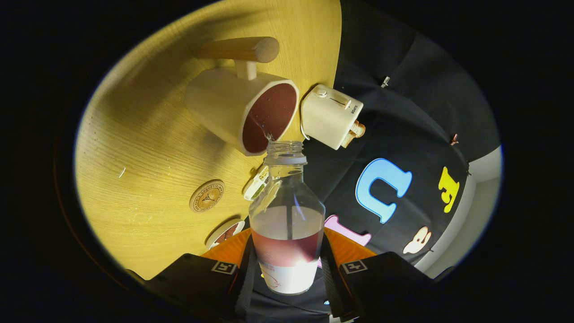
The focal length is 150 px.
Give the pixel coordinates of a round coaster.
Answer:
[207, 196]

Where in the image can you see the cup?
[251,115]

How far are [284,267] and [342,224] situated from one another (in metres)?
0.606

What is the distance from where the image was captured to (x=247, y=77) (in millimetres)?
73

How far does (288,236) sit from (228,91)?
0.116m

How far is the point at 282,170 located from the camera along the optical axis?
0.099 m

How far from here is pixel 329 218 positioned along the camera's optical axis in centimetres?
61.4

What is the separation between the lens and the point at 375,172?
0.633 meters

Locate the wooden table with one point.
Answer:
(138, 147)

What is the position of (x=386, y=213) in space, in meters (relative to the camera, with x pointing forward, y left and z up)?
(0.585, -0.480, -0.266)

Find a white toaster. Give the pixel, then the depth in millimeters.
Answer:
[331, 115], 354 millimeters

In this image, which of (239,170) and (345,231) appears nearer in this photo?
(239,170)

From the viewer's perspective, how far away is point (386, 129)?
0.674 m

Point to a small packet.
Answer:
(256,183)

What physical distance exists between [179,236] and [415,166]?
3.419 feet

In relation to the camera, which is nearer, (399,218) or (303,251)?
(303,251)

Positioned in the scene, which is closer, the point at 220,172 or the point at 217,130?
the point at 217,130

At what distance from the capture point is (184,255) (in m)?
0.059

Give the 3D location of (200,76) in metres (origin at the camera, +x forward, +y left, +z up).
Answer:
(0.090, 0.084, 0.097)

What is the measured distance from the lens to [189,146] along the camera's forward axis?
0.158 metres

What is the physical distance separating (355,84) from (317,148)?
22.29 inches

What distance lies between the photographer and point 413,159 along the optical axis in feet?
2.034

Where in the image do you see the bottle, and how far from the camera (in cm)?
[287,215], 9.2 cm
